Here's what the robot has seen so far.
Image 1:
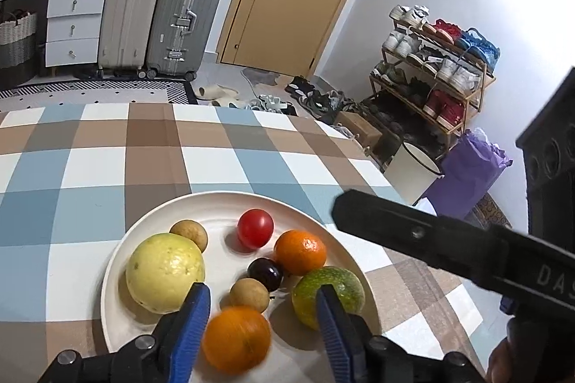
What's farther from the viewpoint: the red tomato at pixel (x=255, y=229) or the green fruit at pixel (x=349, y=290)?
the red tomato

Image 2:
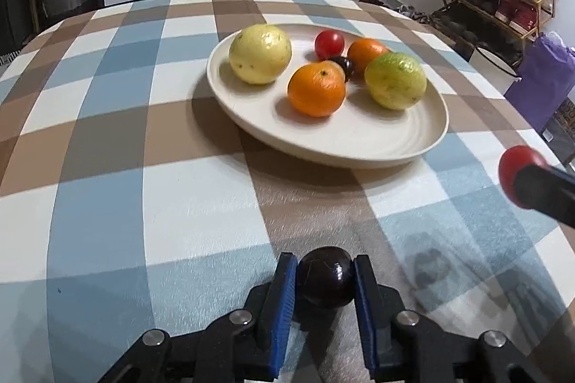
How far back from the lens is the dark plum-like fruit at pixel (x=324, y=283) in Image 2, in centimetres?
10.9 cm

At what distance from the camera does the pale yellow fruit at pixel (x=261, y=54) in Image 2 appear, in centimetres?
17.3 cm

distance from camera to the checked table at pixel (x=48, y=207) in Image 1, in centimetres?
17.0 cm

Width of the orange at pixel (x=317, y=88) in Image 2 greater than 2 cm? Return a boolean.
true

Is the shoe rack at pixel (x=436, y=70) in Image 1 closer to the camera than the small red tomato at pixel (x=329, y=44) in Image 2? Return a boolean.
false

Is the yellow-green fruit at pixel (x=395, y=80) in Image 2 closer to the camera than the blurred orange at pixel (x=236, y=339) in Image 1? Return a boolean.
false

